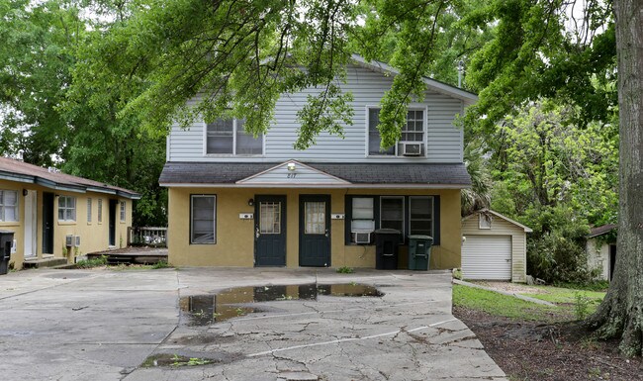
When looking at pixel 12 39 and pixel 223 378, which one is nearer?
pixel 223 378

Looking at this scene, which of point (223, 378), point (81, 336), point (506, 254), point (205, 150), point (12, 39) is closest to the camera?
point (223, 378)

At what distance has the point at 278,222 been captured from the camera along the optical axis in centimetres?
1780

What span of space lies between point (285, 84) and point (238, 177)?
6066 millimetres

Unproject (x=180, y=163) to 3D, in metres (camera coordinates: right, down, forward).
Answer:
(-4.22, -0.80, 17.55)

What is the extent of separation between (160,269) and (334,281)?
5.73 m

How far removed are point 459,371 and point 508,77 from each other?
7.86 metres

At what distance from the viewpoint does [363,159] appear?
1777 cm

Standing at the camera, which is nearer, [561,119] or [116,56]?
[116,56]

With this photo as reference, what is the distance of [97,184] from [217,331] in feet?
56.7

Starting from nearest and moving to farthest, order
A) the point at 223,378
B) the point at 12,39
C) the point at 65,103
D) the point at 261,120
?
the point at 223,378, the point at 65,103, the point at 261,120, the point at 12,39

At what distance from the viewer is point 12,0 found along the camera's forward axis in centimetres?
3055

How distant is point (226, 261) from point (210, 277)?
249cm

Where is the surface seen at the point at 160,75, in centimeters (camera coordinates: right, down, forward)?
(-280, -200, 1023)

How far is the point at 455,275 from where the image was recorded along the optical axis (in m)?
16.4

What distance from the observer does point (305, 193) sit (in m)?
17.7

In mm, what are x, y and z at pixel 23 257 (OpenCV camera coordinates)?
(-8859, 1998, 17422)

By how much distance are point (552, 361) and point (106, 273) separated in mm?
13314

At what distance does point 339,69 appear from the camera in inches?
459

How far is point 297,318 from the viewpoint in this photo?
9188 millimetres

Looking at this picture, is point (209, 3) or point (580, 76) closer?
point (209, 3)

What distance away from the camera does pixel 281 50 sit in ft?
35.4

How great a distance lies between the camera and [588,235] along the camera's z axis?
2362cm
